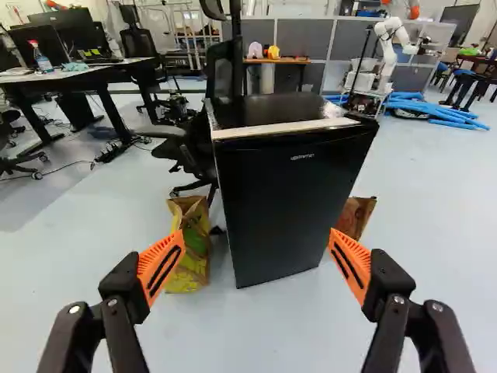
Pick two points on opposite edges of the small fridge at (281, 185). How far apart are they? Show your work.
True size: about 44.4 cm
Opposite edges: (221, 195), (358, 173)
Apparent size = sqrt((358 - 221)^2 + (195 - 173)^2) = 139 px
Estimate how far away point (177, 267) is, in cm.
80.9
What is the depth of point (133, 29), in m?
1.971
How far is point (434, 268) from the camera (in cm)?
101.3
